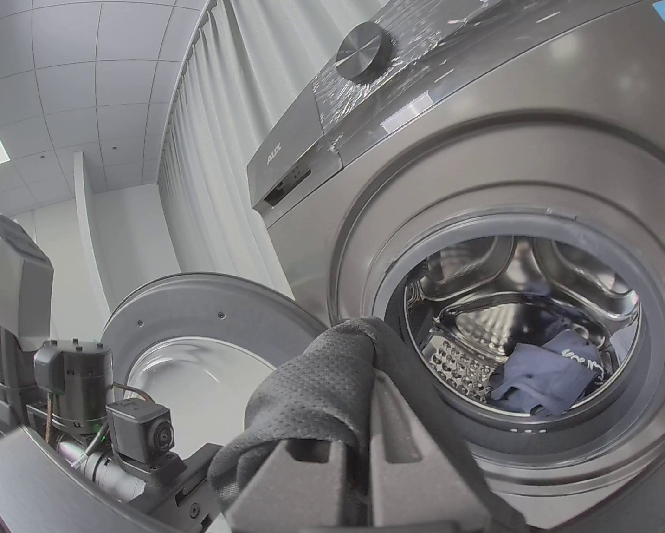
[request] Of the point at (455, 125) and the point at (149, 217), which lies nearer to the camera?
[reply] the point at (455, 125)
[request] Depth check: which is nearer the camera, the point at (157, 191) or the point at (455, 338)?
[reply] the point at (455, 338)
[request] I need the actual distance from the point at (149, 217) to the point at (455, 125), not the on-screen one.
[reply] 444.8 centimetres
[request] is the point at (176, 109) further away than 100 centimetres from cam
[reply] yes
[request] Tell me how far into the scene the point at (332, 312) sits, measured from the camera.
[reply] 35.1 centimetres
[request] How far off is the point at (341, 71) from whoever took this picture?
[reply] 18.2 centimetres
